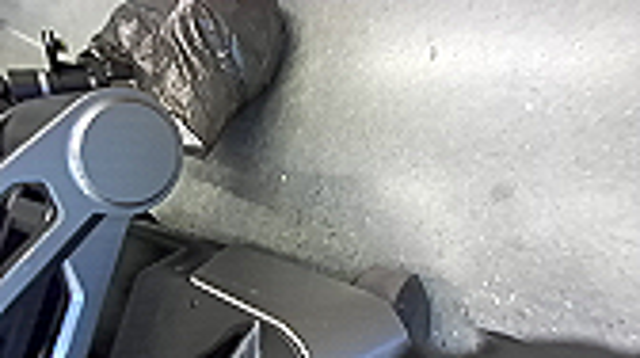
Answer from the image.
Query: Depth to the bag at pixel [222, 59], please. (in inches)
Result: 20.3 in
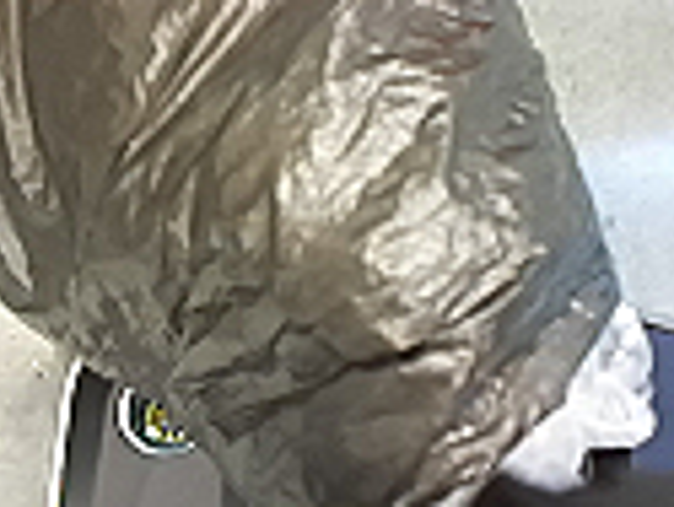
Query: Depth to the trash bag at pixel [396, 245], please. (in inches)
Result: 4.9 in
